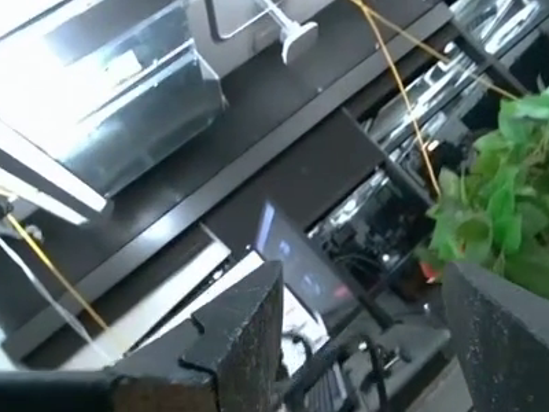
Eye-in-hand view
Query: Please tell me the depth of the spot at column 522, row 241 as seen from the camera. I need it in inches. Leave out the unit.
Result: 12.0
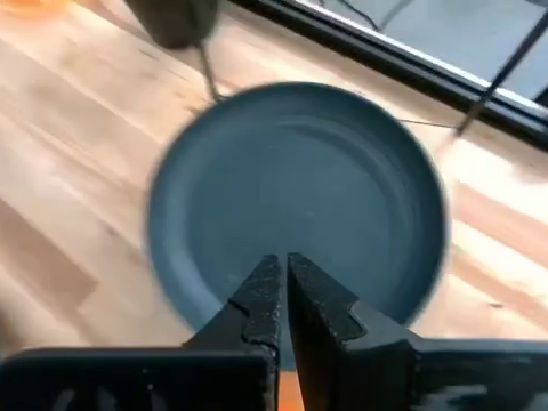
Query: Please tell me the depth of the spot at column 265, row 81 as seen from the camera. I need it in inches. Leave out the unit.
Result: 15.0
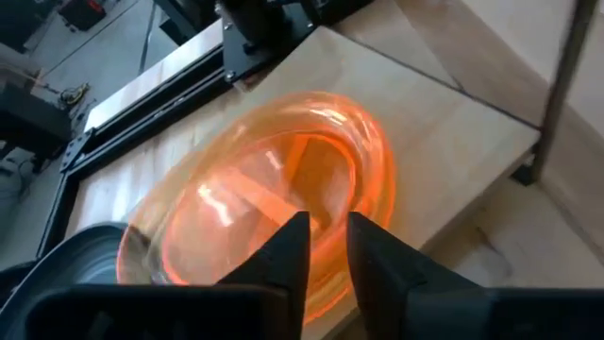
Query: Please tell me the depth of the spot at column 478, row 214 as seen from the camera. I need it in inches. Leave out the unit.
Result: 7.0
